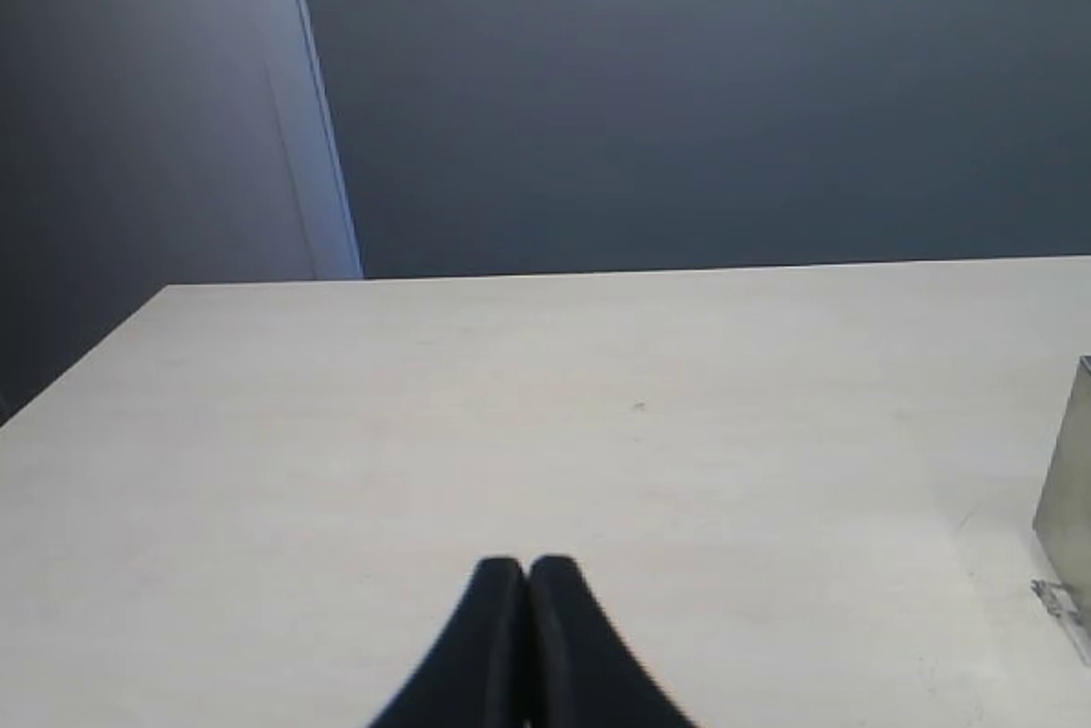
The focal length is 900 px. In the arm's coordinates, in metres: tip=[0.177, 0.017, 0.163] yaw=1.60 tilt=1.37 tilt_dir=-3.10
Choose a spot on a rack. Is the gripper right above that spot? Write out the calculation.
Rack: at (1079, 464)
Going straight down, the gripper lands: below the image
Error right in the image ~ 0.222 m
Error up in the image ~ 0.216 m
Image right, in the arm's axes = (cos(yaw), sin(yaw)) = (cos(1.60), sin(1.60)) = (-0.029, 1.000)
Image up, in the arm's axes = (-sin(yaw), cos(yaw)) = (-1.000, -0.029)
Move = error right * image right + error up * image up = 0.222 * (-0.029, 1.000) + 0.216 * (-1.000, -0.029) = (-0.222, 0.216) m
New position = tip + move = (0.177, 0.017) + (-0.222, 0.216) = (-0.045, 0.233) m
Length of the move = sqrt((-0.222)**2 + 0.216**2) = 0.310 m
Lined up (within 0.02 m)? 0.310 >= 0.02, so no
